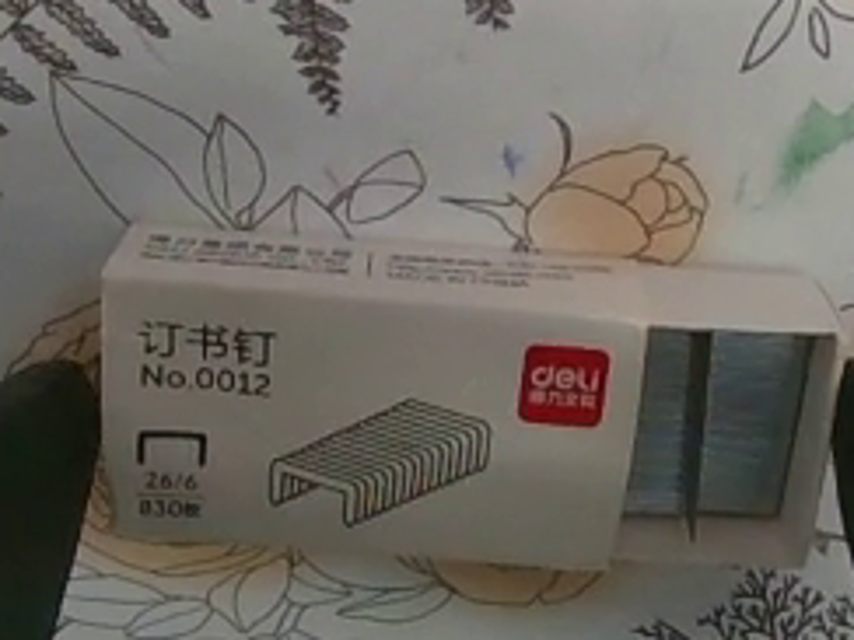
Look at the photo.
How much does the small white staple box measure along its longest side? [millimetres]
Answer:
roughly 74 mm
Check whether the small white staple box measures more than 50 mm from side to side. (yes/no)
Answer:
no
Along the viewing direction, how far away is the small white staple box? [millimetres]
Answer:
roughly 138 mm
